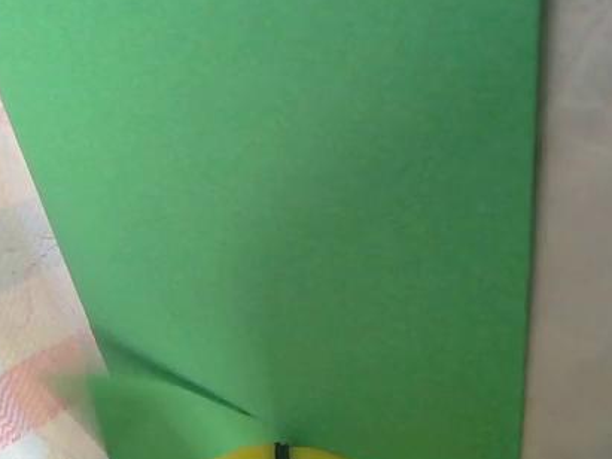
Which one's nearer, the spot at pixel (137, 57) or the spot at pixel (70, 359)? the spot at pixel (137, 57)
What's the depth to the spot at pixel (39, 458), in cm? around 27.4 cm
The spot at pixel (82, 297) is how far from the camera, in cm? around 12.8 cm
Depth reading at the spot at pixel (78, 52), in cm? around 8.6 cm
